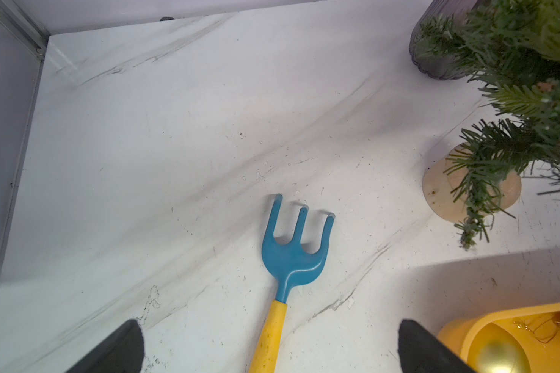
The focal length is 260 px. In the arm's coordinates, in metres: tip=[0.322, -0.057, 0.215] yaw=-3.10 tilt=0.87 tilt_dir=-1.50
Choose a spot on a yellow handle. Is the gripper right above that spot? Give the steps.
Yellow handle: pixel (265, 372)
Spot straight below the gripper: (280, 315)
Gap right in the picture ≈ -0.014 m
Gap up in the picture ≈ -0.045 m
Picture right, in the arm's axes = (cos(yaw), sin(yaw)) = (cos(-3.10), sin(-3.10)) = (-0.999, -0.042)
Picture up, in the arm's axes = (-sin(yaw), cos(yaw)) = (0.042, -0.999)
Move = gap right × picture right + gap up × picture up = -0.014 × (-0.999, -0.042) + (-0.045) × (0.042, -0.999) = (0.012, 0.046) m
Target = tip + move = (0.322, -0.057) + (0.012, 0.046) = (0.334, -0.011) m
Length of the move = √(0.012² + 0.046²) = 0.048 m
Lined up (within 0.02 m)? 0.048 ≥ 0.02, so no
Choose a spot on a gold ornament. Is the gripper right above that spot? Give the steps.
Gold ornament: pixel (498, 359)
Spot straight below the gripper: (280, 315)
Gap right in the picture ≈ 0.190 m
Gap up in the picture ≈ -0.031 m
Picture right, in the arm's axes = (cos(yaw), sin(yaw)) = (cos(-3.10), sin(-3.10)) = (-0.999, -0.042)
Picture up, in the arm's axes = (-sin(yaw), cos(yaw)) = (0.042, -0.999)
Move = gap right × picture right + gap up × picture up = 0.190 × (-0.999, -0.042) + (-0.031) × (0.042, -0.999) = (-0.191, 0.023) m
Target = tip + move = (0.322, -0.057) + (-0.191, 0.023) = (0.131, -0.034) m
Length of the move = √((-0.191)² + 0.023²) = 0.192 m
Lined up (within 0.02 m)? 0.192 ≥ 0.02, so no
